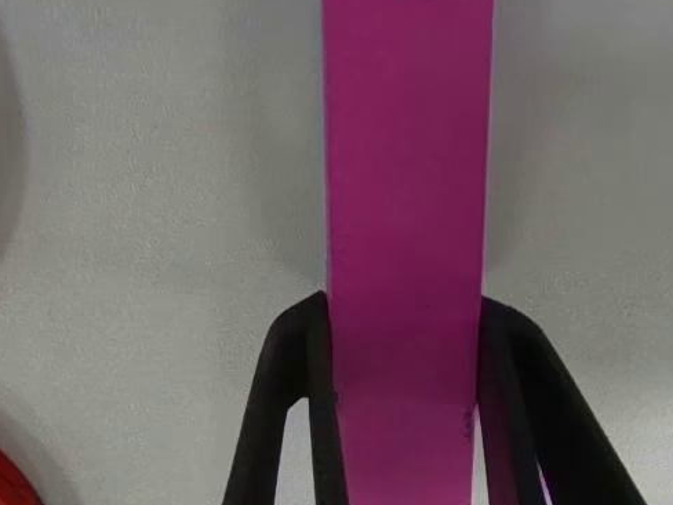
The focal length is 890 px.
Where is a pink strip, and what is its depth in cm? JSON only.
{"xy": [407, 35], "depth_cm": 9.6}
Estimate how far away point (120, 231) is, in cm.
12.5
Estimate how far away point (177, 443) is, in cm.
14.2
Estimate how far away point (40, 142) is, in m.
0.12
